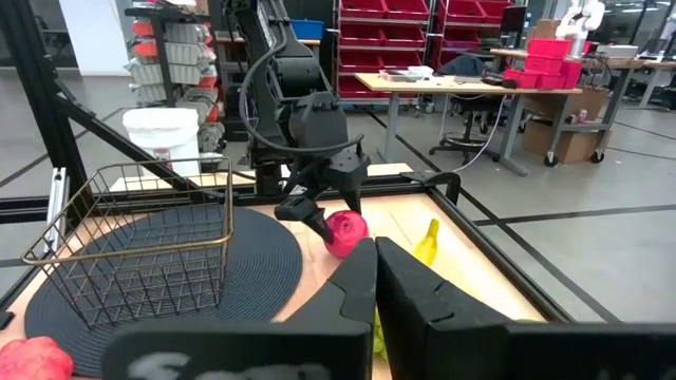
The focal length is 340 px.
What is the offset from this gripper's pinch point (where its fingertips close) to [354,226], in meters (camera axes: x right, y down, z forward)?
(0.013, 0.037, 0.436)

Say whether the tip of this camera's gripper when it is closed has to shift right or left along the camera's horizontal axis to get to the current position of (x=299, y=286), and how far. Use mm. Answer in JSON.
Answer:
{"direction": "left", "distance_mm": 71}

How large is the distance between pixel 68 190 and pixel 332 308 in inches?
28.63

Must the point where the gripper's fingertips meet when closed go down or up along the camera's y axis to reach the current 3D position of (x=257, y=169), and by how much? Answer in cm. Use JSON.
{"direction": "up", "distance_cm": 6.4}

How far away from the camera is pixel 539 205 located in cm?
241.6

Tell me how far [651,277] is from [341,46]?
319.8cm

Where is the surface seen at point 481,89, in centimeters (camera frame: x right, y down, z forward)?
(105.0, -75.8, 251.6)

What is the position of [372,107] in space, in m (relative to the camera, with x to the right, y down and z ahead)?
(0.435, -1.115, 4.515)

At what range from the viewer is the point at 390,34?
3.884 meters

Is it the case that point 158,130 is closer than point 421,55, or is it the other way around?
point 158,130

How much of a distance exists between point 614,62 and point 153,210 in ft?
11.603

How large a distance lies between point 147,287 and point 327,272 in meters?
0.266

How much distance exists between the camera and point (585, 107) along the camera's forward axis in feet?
9.943

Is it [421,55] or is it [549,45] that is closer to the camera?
[549,45]

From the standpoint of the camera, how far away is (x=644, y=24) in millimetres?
4430

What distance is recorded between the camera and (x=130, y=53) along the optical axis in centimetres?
224.5

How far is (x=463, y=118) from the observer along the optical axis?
3.591 meters

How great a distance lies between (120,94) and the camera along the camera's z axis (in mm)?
4306

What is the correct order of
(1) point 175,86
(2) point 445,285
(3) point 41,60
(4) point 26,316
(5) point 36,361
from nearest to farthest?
(2) point 445,285
(5) point 36,361
(4) point 26,316
(3) point 41,60
(1) point 175,86

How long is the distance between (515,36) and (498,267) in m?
3.982

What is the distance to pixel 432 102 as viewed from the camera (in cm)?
448.6

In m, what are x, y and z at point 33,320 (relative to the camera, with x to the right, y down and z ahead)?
(-0.392, 0.165, 0.433)

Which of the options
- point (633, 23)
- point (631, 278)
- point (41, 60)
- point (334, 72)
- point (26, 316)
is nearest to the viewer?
point (26, 316)

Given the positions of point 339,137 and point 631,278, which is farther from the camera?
point 631,278

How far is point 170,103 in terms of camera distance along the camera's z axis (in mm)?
2336

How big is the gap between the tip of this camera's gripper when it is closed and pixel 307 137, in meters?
0.318

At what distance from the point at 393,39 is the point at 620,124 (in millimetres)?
3138
